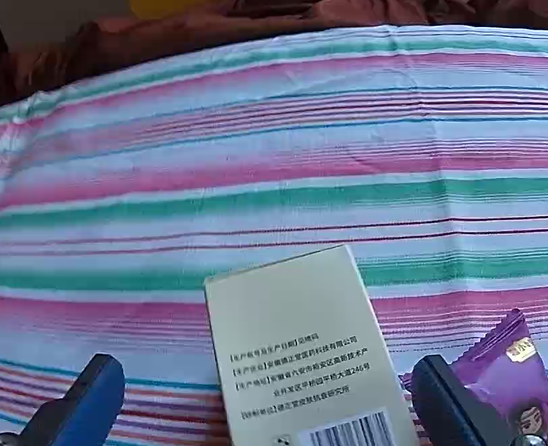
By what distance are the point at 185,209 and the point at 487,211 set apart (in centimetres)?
16.0

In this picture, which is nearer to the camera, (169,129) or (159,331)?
(159,331)

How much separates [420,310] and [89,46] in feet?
1.182

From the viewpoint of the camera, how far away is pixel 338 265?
5.15 inches

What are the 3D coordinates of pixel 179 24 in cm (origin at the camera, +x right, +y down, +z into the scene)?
(-8.5, -18.1, 33.9)

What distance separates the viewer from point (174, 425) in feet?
0.513

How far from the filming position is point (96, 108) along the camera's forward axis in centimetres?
30.7

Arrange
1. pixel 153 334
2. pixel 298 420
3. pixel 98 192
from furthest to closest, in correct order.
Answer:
pixel 98 192 > pixel 153 334 > pixel 298 420

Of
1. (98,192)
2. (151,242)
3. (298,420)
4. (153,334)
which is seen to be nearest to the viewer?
(298,420)

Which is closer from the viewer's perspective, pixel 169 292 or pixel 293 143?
pixel 169 292

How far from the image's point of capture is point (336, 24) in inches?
12.71

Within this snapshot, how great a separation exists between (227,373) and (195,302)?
0.252 ft

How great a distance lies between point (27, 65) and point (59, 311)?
0.398 metres

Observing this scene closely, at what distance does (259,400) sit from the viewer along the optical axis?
11.0 centimetres

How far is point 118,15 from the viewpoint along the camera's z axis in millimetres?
781

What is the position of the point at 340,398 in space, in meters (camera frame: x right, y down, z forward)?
(0.019, 0.048, 0.106)

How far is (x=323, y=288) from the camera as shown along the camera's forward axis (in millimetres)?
127

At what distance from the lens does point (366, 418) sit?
0.100 m

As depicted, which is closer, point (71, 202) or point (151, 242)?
point (151, 242)

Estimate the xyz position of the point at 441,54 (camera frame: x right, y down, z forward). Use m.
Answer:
(0.121, -0.123, 0.265)

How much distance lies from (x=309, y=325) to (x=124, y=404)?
10.2 cm

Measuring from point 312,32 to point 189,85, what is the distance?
11.7 centimetres

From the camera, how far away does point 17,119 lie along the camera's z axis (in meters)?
0.342
